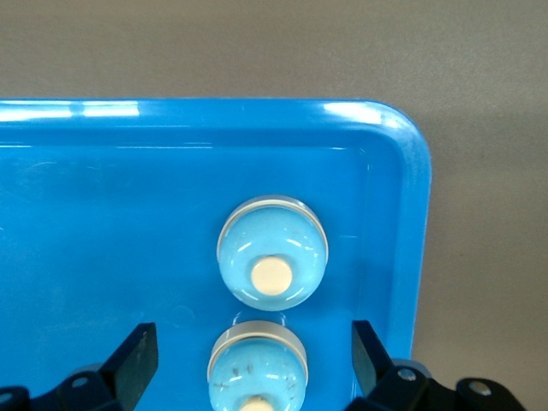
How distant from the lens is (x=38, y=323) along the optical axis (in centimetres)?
21.6

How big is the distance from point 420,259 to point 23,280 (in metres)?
0.240

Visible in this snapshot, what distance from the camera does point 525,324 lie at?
216 millimetres

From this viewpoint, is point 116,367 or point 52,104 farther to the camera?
point 52,104

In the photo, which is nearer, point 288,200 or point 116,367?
point 116,367

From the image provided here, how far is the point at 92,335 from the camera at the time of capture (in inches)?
8.56

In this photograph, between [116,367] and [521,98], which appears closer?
[116,367]

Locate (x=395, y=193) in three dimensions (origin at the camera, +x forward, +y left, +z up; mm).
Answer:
(171, -62, 7)

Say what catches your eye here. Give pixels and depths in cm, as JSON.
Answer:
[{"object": "blue tray", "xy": [103, 214], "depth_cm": 19.9}]

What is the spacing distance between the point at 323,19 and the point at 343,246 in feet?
0.419

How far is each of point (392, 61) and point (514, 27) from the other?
2.59 inches

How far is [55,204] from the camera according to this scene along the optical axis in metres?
0.198

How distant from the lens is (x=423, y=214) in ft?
0.548

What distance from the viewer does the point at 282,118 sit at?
0.517 ft

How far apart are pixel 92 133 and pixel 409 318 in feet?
0.638

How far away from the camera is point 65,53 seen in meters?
0.182

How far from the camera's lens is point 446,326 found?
21.6 centimetres

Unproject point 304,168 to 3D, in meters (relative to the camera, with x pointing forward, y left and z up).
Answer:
(0.191, -0.016, 0.022)
